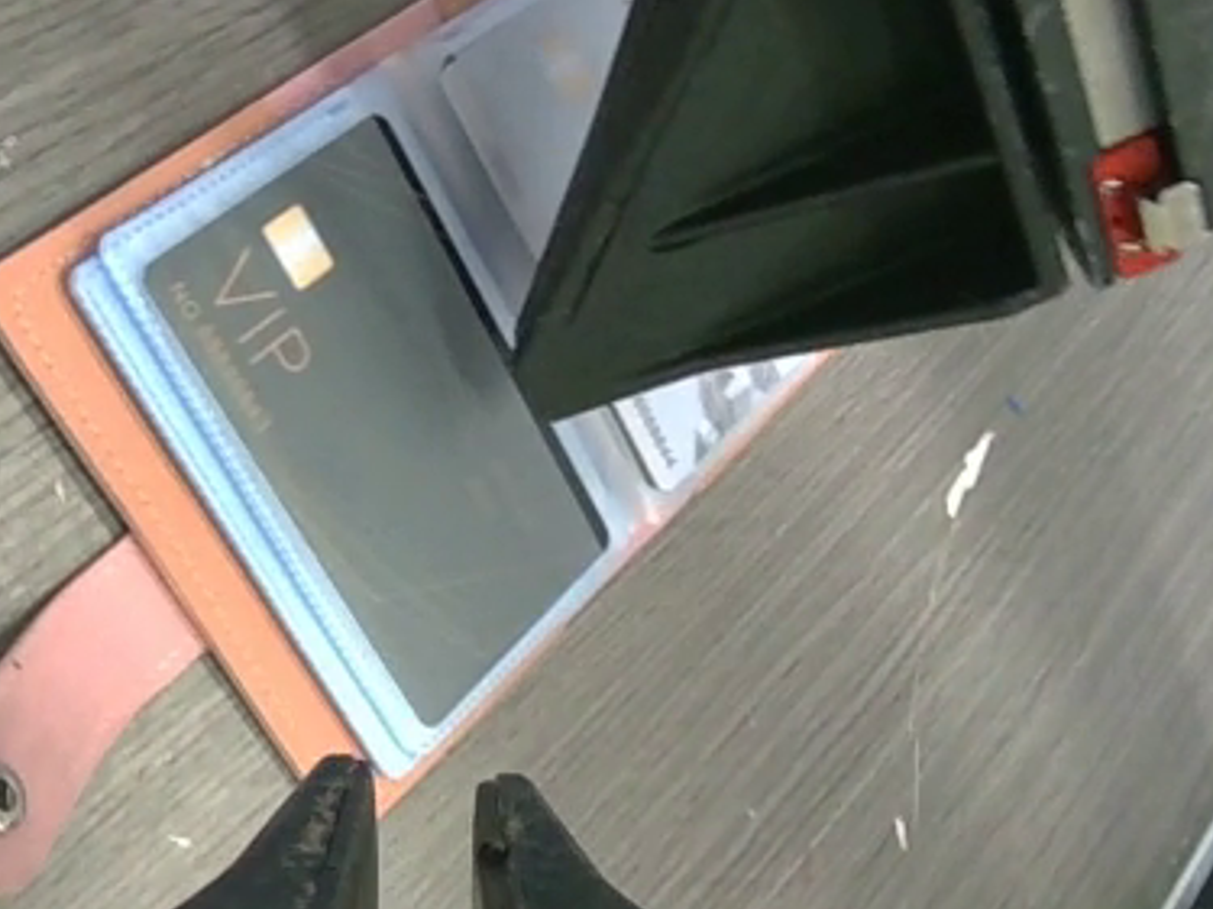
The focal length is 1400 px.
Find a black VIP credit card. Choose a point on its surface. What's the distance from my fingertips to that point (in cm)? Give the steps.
Where the fingertips would meet: pixel (416, 792), depth: about 14.9 cm
Black VIP credit card: pixel (312, 292), depth: about 21.4 cm
Forward = object depth - fingertip depth = 21.4 - 14.9 = 6.5 cm
Right of the fingertips: about -1.7 cm
Down from the fingertips: about -6.9 cm
Straight-line distance = sqrt(forward^2 + right^2 + down^2) = sqrt(6.5^2 + (-1.7)^2 + (-6.9)^2) = 9.6 cm
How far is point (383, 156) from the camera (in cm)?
22.4
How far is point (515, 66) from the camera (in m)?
0.241
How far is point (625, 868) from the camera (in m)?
0.271
